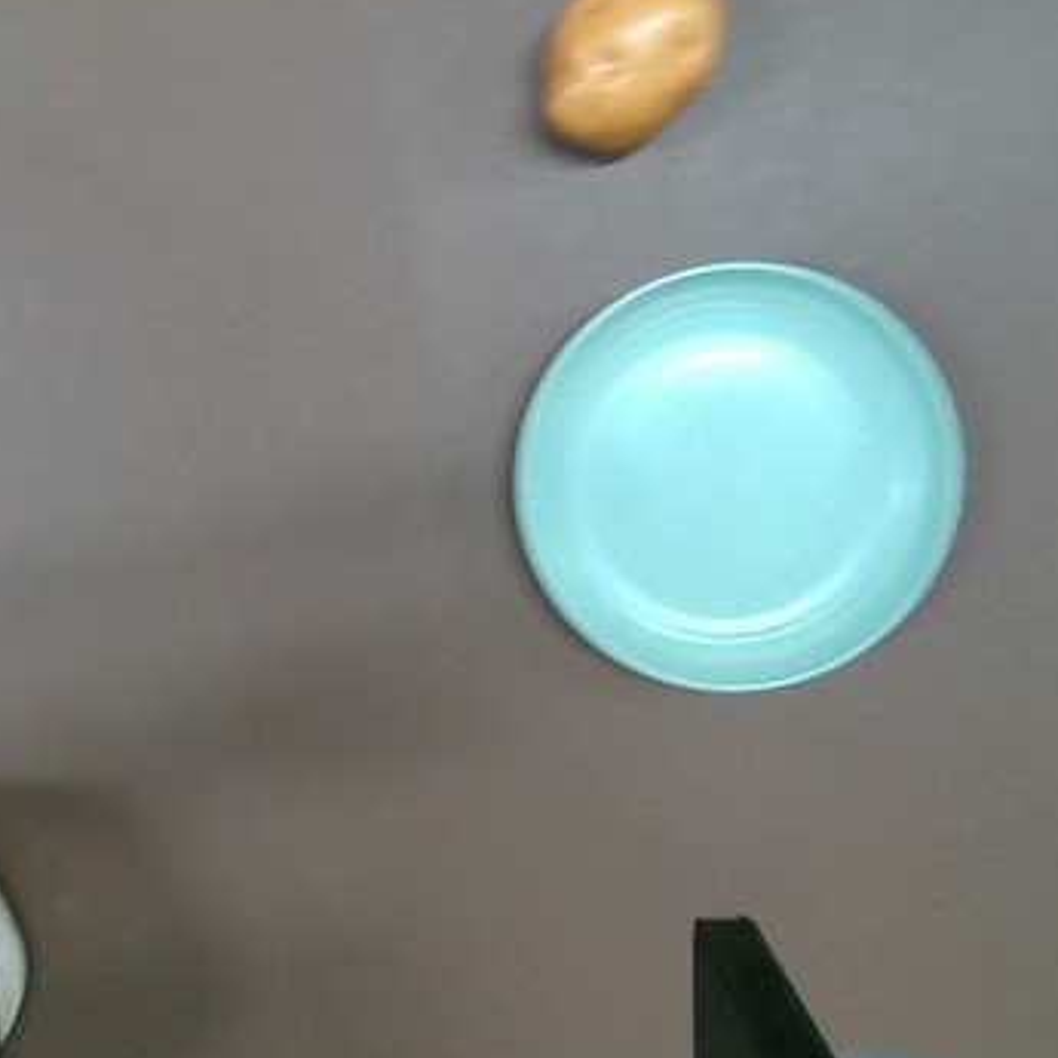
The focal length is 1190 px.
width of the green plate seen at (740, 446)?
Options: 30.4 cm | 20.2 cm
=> 20.2 cm
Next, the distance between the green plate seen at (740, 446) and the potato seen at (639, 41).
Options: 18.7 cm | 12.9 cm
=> 18.7 cm
